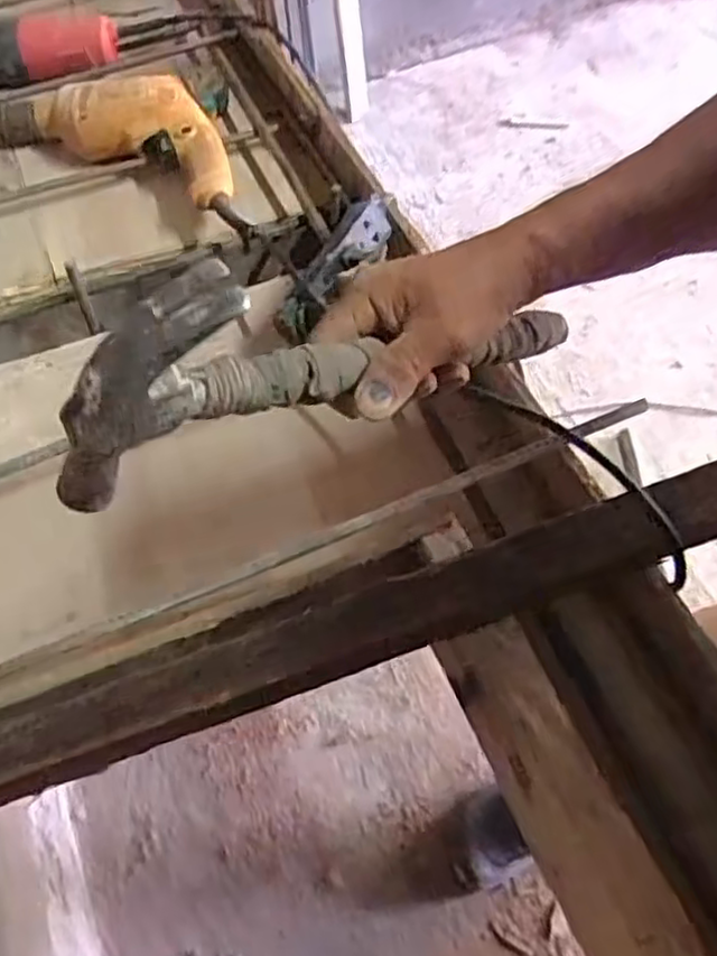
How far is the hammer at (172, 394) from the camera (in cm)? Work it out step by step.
Opposite edges: (57, 498), (560, 316)
Physical size across the line of sight ≈ 28.1 cm
Size in pixels = √((560 − 57)² + (498 − 316)²) = 535 px
Focal length ≈ 760 px
Distance from the camera = focal length × physical size / size in pixels = 760 × 28.1 / 535 = 39.9 cm
